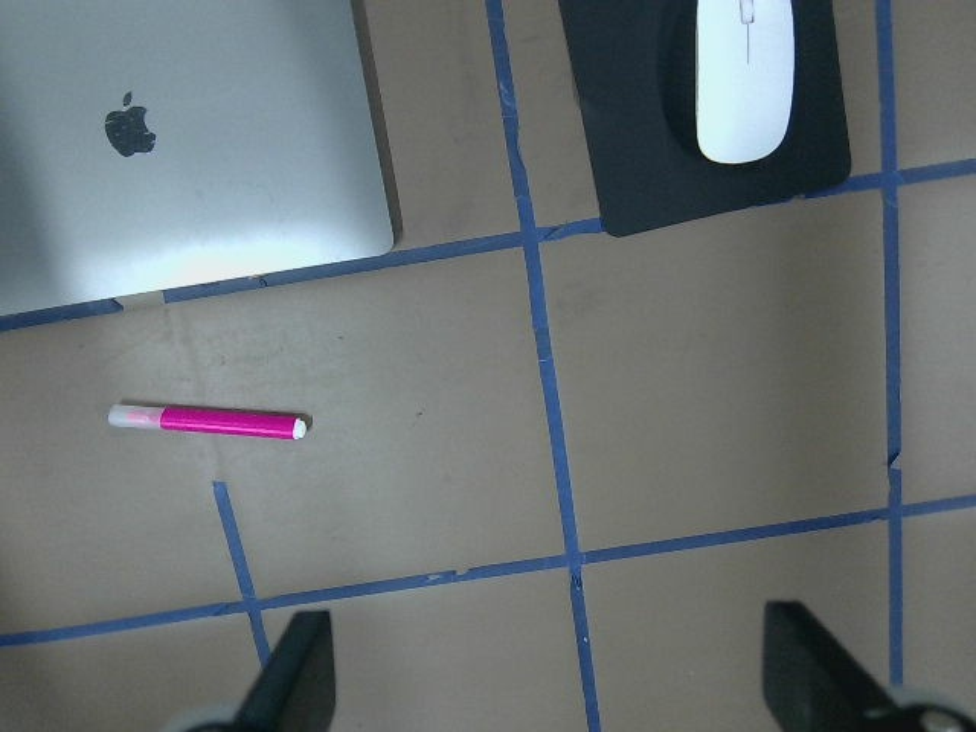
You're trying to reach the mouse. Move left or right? right
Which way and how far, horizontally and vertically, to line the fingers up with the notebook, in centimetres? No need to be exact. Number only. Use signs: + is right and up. (-21, 17)
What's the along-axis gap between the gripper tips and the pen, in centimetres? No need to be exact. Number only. 33
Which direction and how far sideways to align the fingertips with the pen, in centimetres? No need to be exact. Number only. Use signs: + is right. -21
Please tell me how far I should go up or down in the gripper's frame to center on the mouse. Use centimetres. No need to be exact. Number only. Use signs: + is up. 20
